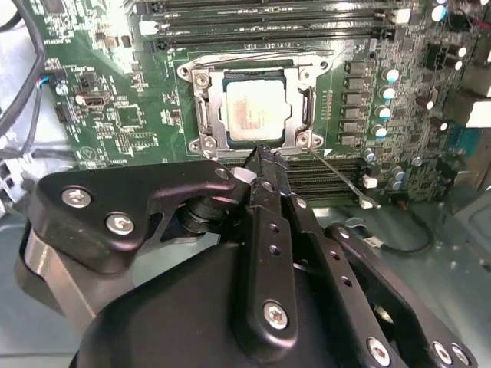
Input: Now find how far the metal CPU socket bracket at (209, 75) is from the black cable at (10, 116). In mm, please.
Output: 119 mm
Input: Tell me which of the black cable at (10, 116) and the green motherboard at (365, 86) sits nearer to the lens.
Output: The black cable
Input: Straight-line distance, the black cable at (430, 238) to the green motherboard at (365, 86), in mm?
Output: 118 mm
